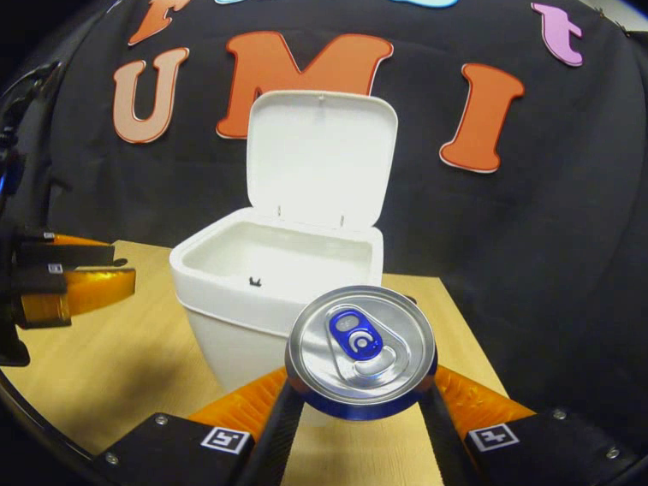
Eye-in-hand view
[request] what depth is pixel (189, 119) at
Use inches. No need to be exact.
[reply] ~21 in
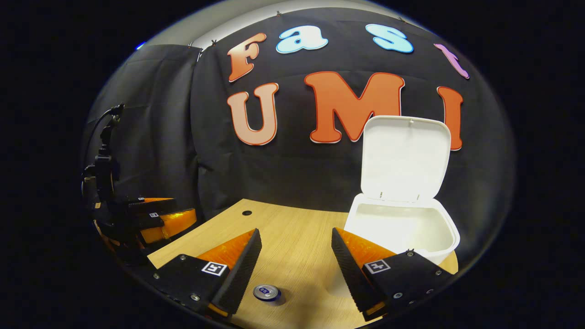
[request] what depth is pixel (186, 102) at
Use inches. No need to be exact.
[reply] ~20 in
